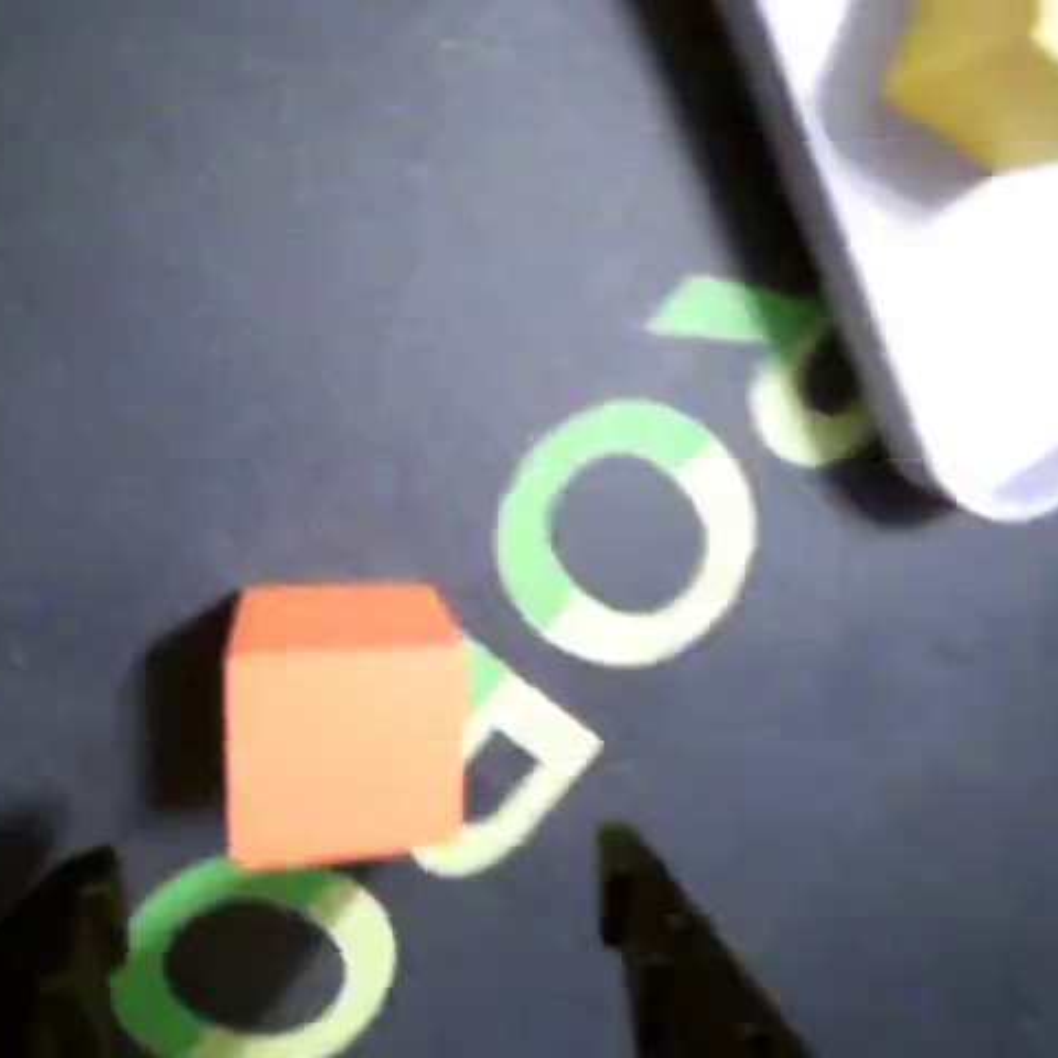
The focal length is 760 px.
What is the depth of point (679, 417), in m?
0.12
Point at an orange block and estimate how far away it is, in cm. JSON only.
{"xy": [344, 673], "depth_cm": 8.9}
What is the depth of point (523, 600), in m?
0.12
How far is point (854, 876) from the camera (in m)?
0.15
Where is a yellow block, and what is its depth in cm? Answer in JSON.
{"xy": [1030, 82], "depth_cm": 10.1}
